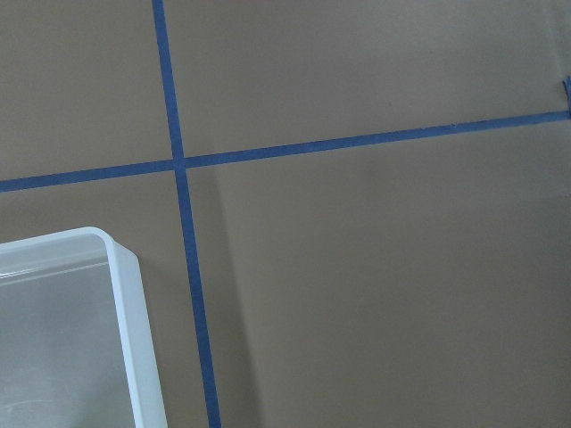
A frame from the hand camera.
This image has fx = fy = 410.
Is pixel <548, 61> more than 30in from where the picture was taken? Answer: nope
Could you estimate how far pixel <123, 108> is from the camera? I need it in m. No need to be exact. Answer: 0.37m
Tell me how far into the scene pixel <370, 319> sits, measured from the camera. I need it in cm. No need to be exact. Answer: 37cm
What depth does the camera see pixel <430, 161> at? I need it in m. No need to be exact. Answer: 0.39m
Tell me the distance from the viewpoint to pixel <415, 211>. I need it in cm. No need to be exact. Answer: 38cm
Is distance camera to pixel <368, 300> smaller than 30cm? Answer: nope
